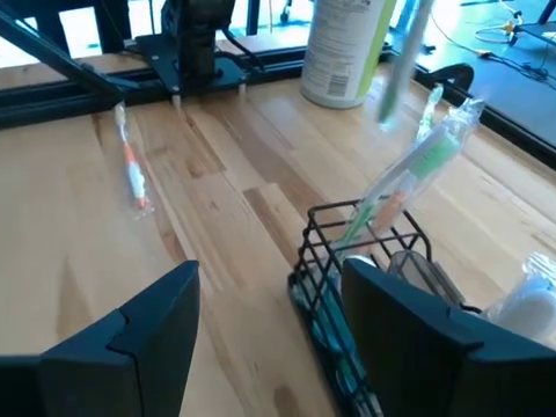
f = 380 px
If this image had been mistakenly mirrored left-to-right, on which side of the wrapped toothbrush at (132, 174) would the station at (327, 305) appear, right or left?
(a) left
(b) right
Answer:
(a)
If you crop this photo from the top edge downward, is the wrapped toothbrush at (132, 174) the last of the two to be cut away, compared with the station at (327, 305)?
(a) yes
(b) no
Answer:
(b)
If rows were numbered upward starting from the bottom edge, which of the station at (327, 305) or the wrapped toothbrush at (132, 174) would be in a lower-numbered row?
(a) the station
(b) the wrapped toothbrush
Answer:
(a)
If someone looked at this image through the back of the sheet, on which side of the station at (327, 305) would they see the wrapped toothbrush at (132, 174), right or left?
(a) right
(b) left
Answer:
(a)
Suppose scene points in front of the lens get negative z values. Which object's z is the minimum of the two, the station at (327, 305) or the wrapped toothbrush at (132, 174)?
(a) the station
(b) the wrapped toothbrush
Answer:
(b)
